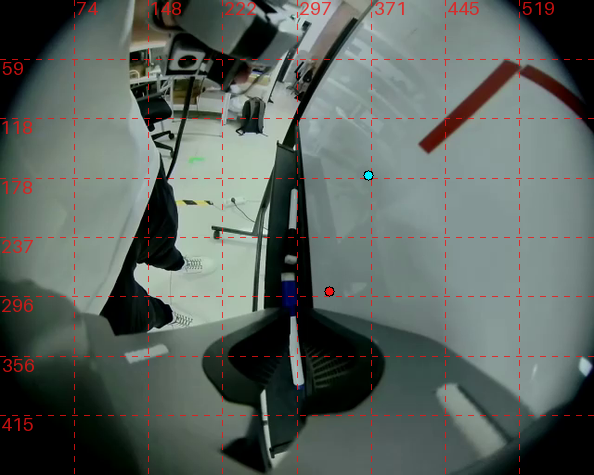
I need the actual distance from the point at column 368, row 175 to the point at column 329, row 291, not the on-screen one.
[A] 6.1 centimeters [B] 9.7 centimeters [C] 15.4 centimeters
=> [B]
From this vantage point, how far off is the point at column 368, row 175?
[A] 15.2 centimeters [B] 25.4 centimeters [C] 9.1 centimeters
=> [C]
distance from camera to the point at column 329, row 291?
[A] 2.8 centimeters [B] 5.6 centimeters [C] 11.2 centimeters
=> [C]
